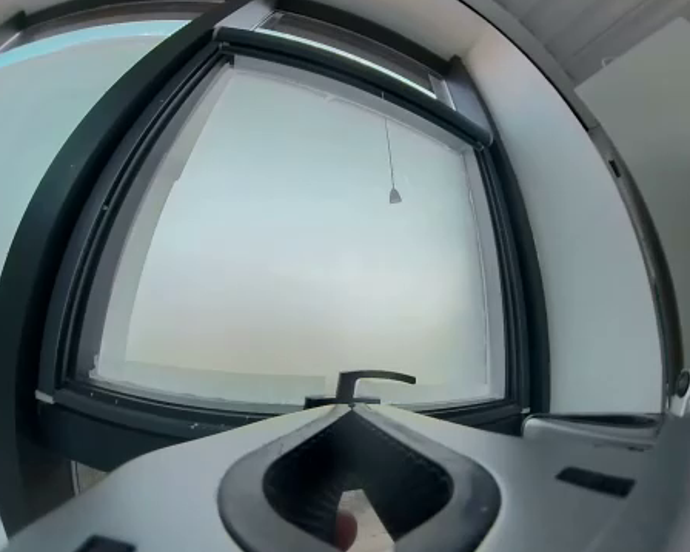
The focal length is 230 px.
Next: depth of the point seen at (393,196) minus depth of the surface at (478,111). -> -19.5 cm
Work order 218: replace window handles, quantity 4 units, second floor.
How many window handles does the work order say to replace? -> 4 units
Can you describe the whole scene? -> A curved, fisheye-like view looks towards a large window with a dark frame and a pale, hazy surface, with a small weight hanging on a cord in front of it. A dark handle sits at the bottom of the frame, and light-coloured wall is visible to the right. The lower part of the picture is filled by a grey device with a dark opening.
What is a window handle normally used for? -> It is used to open, close and latch a window.
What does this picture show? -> It shows a wide-angle view of a dark-framed window with a pale, frosted-looking pane, with part of a grey and black device in the foreground.
